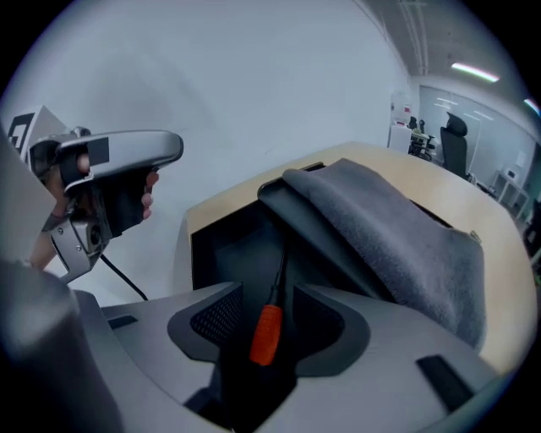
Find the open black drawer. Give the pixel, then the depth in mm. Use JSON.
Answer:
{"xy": [222, 246], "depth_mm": 195}

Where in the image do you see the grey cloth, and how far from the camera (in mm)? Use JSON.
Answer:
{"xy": [388, 227], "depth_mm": 94}

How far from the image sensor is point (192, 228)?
0.291 m

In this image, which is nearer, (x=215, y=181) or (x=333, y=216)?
(x=333, y=216)

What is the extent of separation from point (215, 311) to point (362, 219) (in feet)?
0.445

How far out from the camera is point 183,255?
0.422 metres

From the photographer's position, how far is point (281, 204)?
6.08 inches

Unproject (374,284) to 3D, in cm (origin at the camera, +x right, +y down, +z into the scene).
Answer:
(7.9, 5.1, 7.5)

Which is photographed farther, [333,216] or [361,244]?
[333,216]

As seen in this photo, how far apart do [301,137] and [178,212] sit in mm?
549

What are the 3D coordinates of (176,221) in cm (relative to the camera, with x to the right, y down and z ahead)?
(-30.6, 1.2, 36.1)

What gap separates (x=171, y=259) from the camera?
397 millimetres

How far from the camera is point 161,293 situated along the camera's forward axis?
0.422m

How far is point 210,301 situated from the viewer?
2.67 inches

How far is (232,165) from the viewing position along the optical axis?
0.392m

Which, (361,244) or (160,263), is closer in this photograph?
(361,244)

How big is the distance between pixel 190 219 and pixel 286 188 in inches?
11.68

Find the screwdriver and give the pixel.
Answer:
(265, 334)

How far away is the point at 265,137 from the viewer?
40.6 cm

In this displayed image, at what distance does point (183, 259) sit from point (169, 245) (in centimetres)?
8.1
